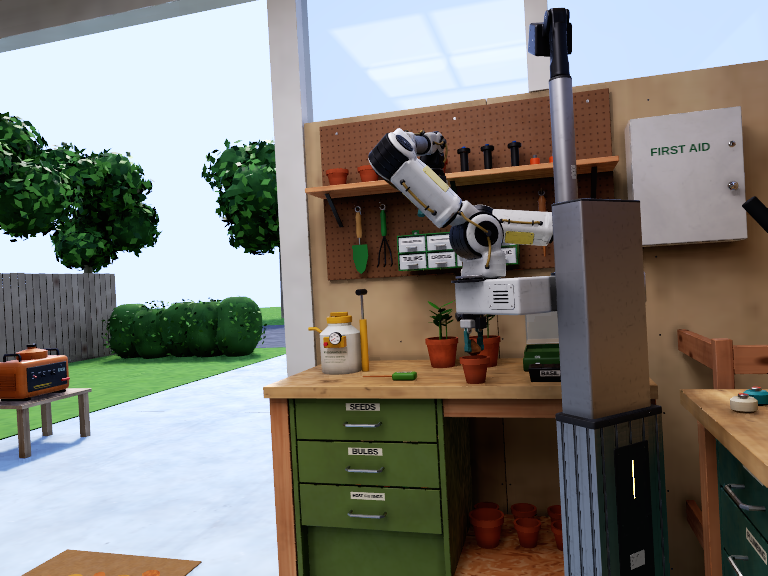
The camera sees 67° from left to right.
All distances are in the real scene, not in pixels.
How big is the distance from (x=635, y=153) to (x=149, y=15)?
2372 millimetres

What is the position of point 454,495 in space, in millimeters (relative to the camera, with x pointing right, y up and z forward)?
(244, -717, 2017)

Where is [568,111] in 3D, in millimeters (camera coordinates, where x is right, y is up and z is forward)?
(426, 407, 1346)

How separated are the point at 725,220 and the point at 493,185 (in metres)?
0.839

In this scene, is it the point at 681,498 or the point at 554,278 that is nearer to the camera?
the point at 554,278

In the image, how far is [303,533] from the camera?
204.6 cm

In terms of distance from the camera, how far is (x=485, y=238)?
1337 millimetres

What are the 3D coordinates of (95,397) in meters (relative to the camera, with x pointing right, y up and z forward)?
(-3.539, -1.343, 7.154)

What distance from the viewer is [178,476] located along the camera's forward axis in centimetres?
390.1

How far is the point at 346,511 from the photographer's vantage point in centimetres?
197.9

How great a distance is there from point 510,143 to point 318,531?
161.2 centimetres

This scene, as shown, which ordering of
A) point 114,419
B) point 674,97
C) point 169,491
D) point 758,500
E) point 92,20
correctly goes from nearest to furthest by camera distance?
1. point 758,500
2. point 674,97
3. point 92,20
4. point 169,491
5. point 114,419

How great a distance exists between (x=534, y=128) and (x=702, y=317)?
966 mm

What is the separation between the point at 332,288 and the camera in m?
2.594

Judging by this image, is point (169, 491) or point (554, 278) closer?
point (554, 278)

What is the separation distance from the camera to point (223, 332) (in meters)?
10.604

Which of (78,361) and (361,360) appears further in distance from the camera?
(78,361)

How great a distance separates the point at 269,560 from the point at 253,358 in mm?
7981

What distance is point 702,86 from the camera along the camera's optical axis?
2.177 m

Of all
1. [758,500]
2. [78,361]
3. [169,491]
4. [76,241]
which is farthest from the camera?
[76,241]

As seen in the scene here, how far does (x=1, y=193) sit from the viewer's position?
1086.7cm

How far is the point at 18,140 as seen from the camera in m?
11.900

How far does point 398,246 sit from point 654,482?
1310 mm
